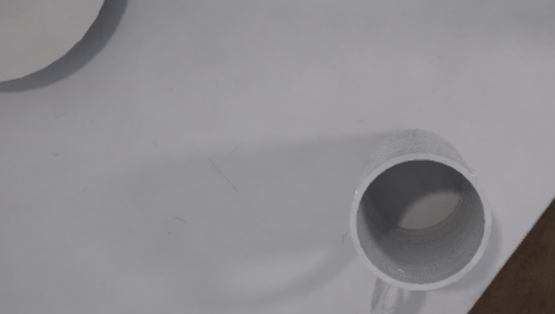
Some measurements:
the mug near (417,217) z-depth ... 321 millimetres.
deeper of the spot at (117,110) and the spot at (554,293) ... The spot at (554,293).
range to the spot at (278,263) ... 350 millimetres.
